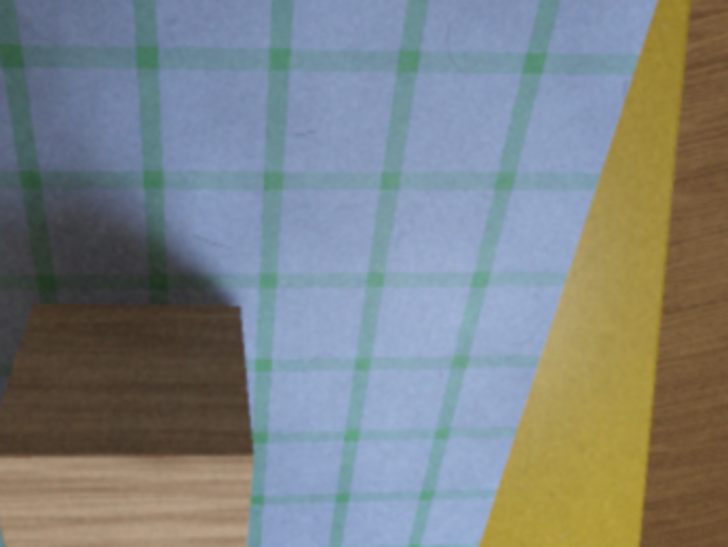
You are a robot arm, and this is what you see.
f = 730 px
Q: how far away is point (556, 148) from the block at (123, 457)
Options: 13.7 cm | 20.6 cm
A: 13.7 cm
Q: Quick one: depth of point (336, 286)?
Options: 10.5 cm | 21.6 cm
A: 21.6 cm
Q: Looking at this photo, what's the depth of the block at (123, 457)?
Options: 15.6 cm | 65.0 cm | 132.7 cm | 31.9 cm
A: 15.6 cm
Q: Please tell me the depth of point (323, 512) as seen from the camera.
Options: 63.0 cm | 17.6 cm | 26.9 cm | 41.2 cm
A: 26.9 cm
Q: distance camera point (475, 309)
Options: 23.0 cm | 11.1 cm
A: 23.0 cm
